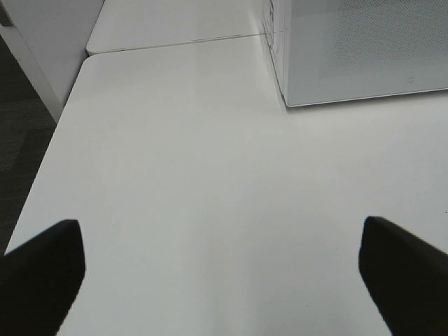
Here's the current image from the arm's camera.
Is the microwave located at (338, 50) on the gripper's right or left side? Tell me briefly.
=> Pretty sure it's right.
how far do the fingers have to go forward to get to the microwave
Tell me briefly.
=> Approximately 14.7 inches.
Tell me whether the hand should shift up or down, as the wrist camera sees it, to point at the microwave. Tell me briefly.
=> Should be up.
